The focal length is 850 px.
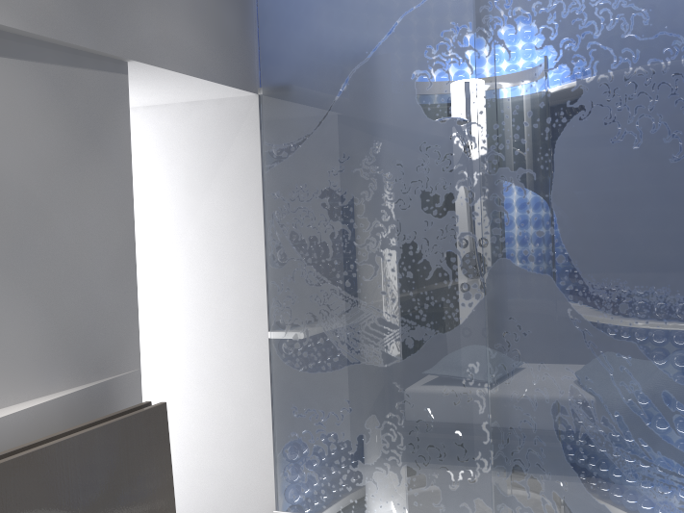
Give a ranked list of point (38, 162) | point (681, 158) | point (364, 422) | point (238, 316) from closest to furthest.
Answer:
point (38, 162)
point (681, 158)
point (364, 422)
point (238, 316)

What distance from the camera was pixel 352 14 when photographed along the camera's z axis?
3.71 meters

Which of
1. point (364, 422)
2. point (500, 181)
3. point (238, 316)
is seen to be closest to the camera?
point (500, 181)

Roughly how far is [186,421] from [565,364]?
1864mm

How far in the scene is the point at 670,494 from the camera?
3.28 metres

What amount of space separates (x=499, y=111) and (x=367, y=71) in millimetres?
627

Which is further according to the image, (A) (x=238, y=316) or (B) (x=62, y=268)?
(A) (x=238, y=316)

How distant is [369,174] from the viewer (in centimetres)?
372

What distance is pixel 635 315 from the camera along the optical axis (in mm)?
3290

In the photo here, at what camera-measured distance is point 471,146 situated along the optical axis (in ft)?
11.6

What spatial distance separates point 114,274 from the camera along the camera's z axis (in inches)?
117

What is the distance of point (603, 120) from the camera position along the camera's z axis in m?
3.30

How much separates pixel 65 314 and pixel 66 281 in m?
0.10

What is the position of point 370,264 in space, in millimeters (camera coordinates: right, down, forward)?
(127, 33, 3742)

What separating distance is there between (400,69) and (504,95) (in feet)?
1.57

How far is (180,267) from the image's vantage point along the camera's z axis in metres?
4.16

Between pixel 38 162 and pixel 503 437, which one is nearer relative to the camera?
pixel 38 162

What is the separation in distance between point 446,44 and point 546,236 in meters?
0.91

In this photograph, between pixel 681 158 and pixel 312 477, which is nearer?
pixel 681 158

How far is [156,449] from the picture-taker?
281cm

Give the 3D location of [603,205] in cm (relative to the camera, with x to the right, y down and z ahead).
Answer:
(103, -20, 331)

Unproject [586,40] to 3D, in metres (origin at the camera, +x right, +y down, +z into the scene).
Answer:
(0.96, -0.85, 3.30)

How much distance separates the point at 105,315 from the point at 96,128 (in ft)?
2.08
